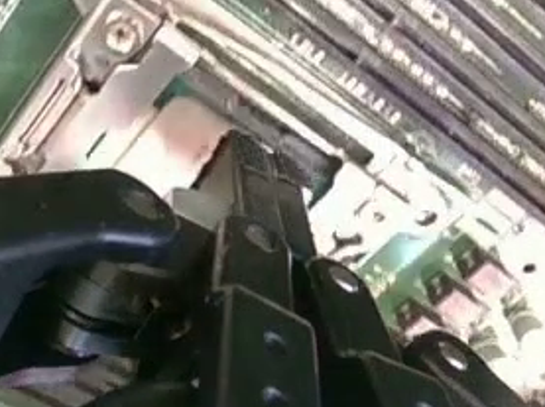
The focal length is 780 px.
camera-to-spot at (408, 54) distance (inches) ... 6.4
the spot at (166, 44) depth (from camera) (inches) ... 6.0
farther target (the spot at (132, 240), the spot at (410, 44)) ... spot at (410, 44)
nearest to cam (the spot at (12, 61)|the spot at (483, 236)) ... spot at (12, 61)
